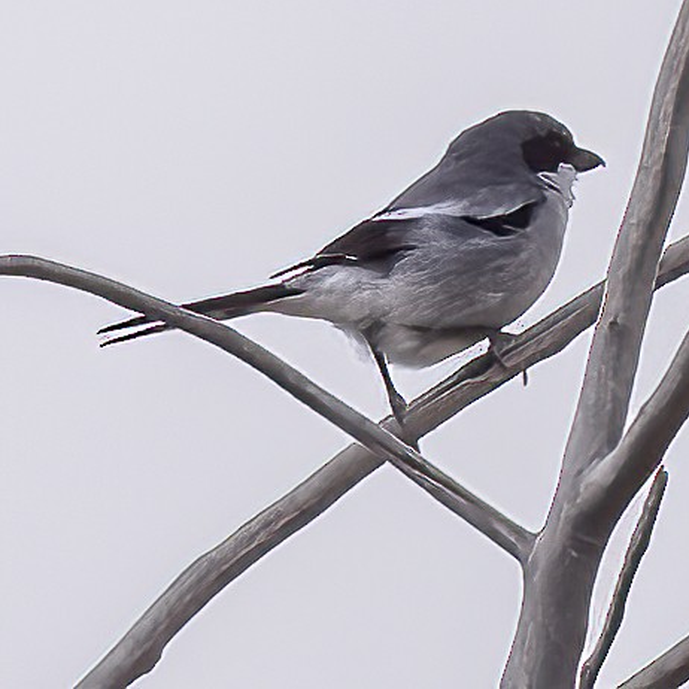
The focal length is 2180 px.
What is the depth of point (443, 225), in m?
0.822
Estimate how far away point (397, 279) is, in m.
0.804
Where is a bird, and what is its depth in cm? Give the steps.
Location: (433, 254)
Edge pixels: (102, 343), (603, 164)
Span in pixels = sqrt((603 - 102)^2 + (343 - 164)^2) = 532 px
Actual span: about 20.0 cm
Distance from the camera = focal length * actual span / span in pixels = 2180 * 20.0 / 532 = 82.0 cm
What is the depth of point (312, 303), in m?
0.789
